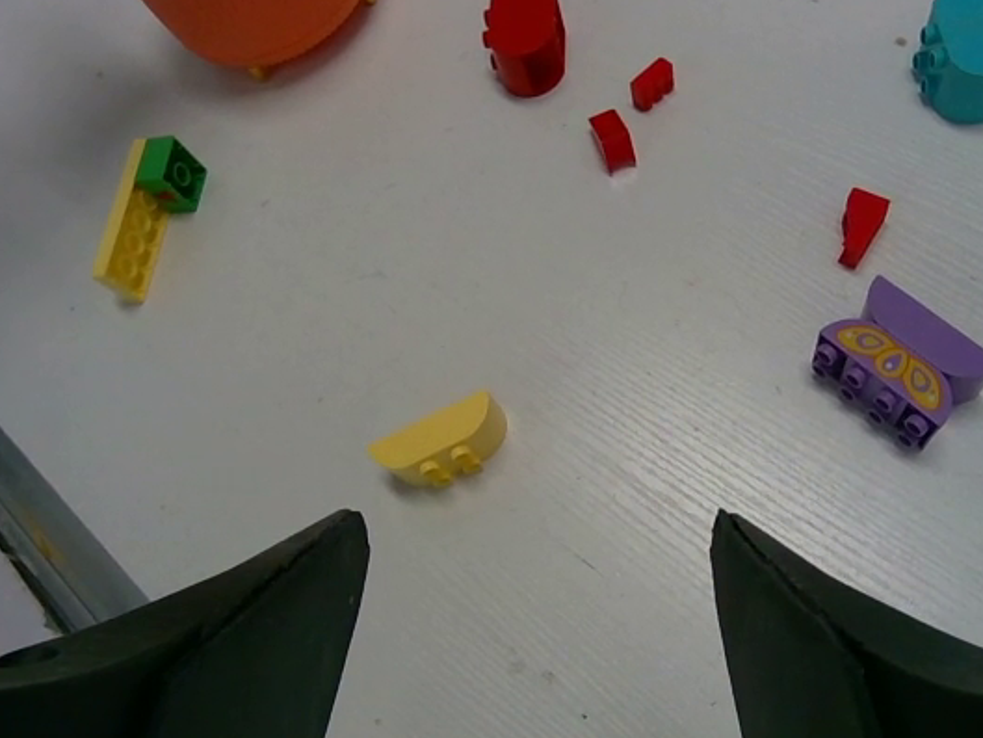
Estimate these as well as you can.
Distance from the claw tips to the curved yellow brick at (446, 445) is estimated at 19.1 centimetres.
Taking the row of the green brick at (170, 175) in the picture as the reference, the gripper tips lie below it.
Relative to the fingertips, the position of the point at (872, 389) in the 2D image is higher.
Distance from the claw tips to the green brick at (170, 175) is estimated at 41.2 centimetres.
